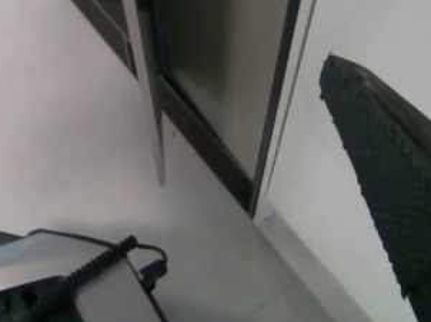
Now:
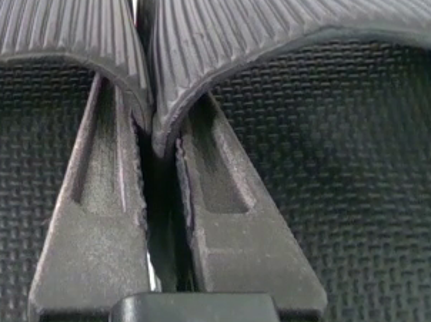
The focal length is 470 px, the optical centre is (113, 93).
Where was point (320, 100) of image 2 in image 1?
out of view
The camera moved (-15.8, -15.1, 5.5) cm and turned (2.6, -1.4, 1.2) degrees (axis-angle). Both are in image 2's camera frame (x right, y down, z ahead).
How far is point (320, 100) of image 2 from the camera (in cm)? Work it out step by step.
In image 1: out of view, so can't triangulate
Depth ≈ 11.5 cm
